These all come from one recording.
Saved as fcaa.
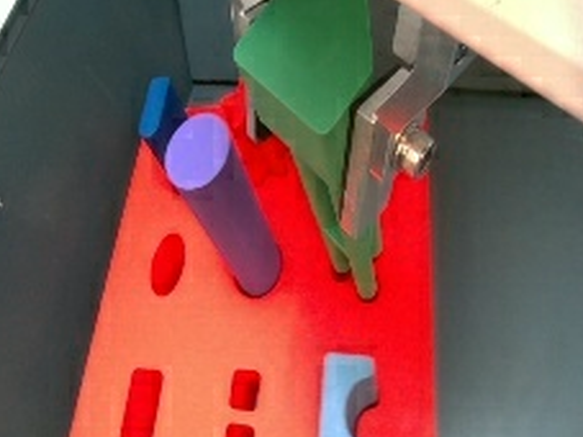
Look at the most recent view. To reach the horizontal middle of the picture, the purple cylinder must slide right.
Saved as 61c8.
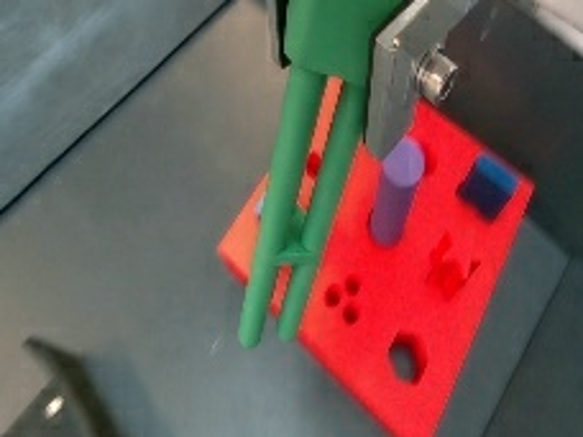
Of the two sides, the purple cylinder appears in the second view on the right.
